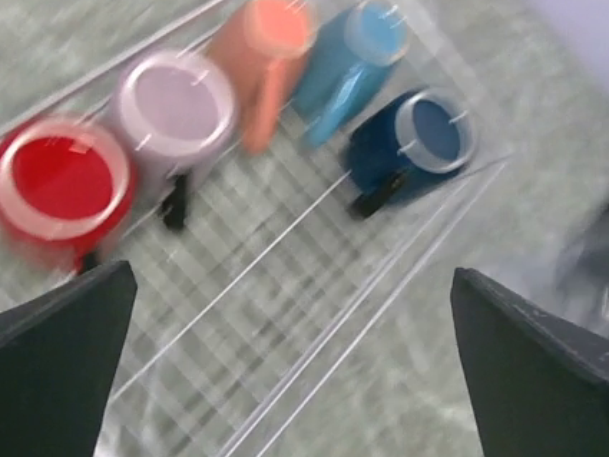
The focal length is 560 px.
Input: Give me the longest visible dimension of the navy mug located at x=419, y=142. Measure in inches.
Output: 4.5 in
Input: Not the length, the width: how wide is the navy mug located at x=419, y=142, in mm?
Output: 79 mm
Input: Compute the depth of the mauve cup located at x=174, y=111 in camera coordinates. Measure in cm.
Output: 37.6 cm
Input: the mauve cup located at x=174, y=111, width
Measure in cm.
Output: 7.8 cm
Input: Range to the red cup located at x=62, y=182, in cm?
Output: 33.5 cm
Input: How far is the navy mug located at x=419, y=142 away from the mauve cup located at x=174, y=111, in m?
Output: 0.197 m
